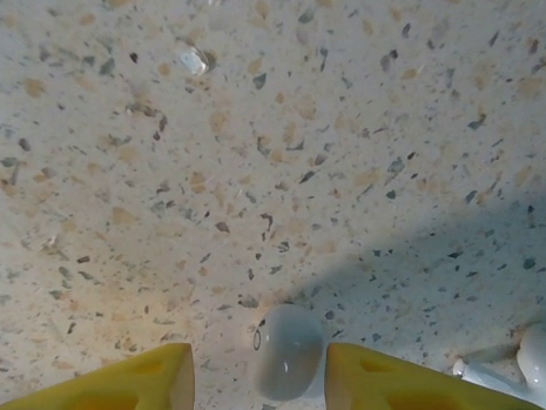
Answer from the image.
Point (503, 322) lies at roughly 12.5 centimeters from the camera.
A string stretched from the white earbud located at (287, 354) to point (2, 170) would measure 6.4 centimeters.
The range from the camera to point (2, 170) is 7.2 centimeters.
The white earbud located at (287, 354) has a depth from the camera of 9.6 centimeters.
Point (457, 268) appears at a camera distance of 11.0 centimeters.
